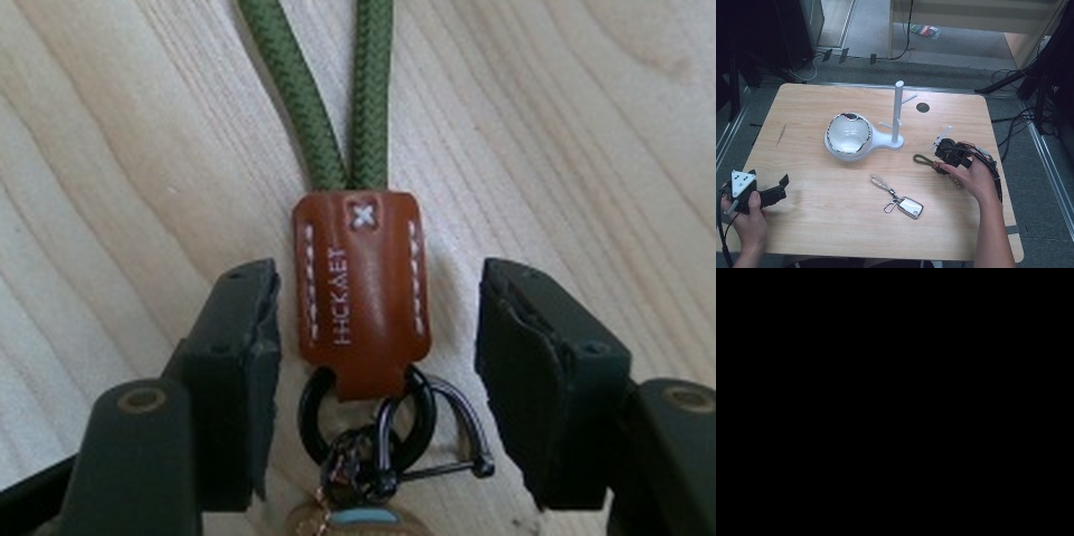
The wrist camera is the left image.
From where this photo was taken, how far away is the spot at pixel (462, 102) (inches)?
4.7
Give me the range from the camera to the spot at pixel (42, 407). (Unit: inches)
4.3
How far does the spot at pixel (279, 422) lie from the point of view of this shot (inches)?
4.6
